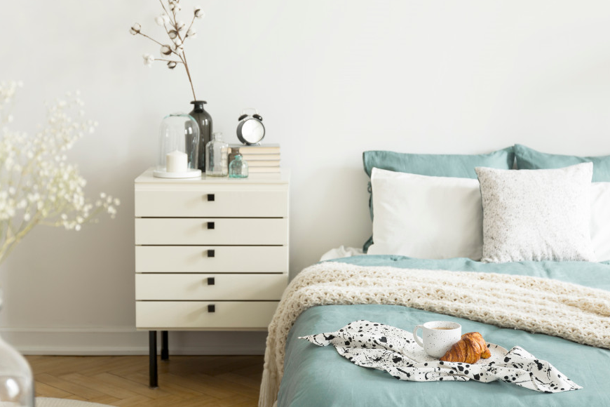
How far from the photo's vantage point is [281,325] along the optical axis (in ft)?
7.08

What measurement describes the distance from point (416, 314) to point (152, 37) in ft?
5.92

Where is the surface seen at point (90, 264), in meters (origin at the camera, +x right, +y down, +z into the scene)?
(-1.01, 0.29, 3.09)

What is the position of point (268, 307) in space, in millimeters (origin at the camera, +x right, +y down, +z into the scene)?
(-148, 418, 2650)

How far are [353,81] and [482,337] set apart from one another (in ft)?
5.51

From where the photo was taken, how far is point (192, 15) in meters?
2.96

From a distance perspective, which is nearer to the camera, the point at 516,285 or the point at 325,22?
the point at 516,285

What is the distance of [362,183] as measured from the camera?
3104mm

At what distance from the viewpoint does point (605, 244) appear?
2.69 meters

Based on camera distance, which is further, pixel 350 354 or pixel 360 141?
pixel 360 141

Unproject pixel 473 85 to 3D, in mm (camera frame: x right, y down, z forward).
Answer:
(778, -545, 3057)

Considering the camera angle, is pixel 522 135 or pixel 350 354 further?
pixel 522 135

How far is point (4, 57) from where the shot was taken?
295cm

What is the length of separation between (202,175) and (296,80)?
636mm

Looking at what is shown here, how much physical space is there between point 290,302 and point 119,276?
1282 mm

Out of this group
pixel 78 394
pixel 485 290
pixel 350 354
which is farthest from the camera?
pixel 78 394

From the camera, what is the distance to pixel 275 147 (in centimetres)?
281

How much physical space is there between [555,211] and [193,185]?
4.62ft

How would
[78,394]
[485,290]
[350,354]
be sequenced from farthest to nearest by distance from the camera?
[78,394] > [485,290] > [350,354]

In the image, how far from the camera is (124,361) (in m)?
3.04

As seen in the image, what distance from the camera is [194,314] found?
8.68 ft

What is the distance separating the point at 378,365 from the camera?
1.53 metres

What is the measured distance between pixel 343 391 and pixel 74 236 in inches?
79.6
